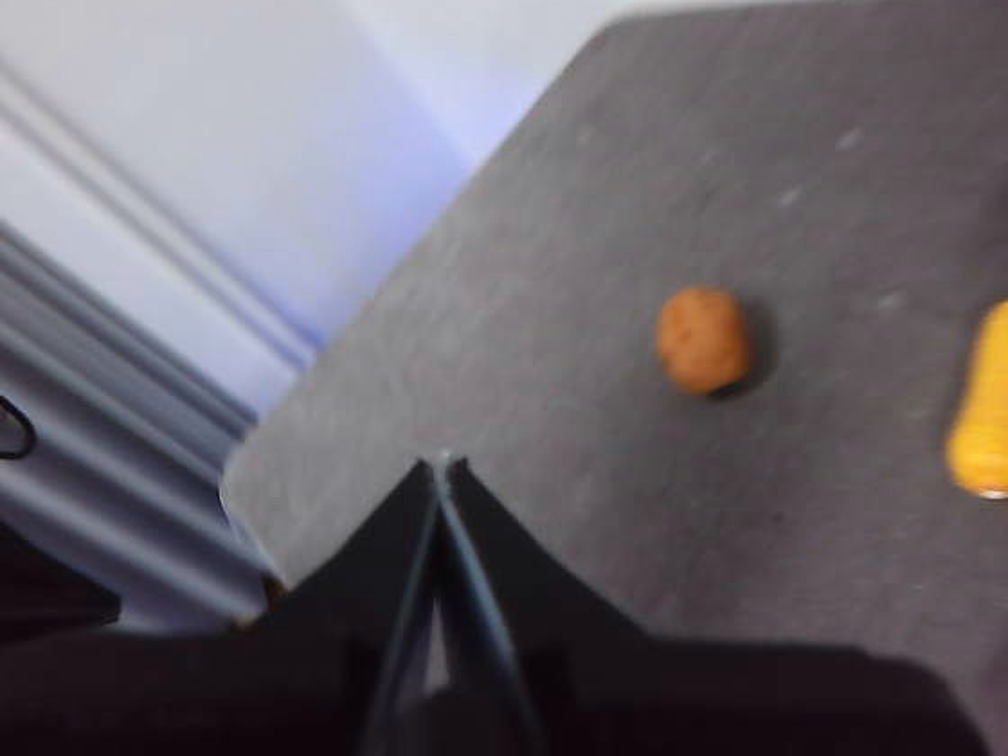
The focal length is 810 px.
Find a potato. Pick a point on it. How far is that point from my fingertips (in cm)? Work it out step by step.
Where the fingertips would meet: pixel (452, 516), depth ≈ 12.3 cm
Potato: pixel (702, 328), depth ≈ 56.6 cm
Forward = object depth - fingertip depth = 56.6 - 12.3 = 44.3 cm
Right of the fingertips ≈ 17.8 cm
Down from the fingertips ≈ -2.5 cm
Distance = sqrt(forward^2 + right^2 + down^2) = sqrt(44.3^2 + 17.8^2 + (-2.5)^2) = 47.8 cm
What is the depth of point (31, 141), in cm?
120.5
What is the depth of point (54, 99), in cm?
119.3
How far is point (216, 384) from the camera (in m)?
1.518
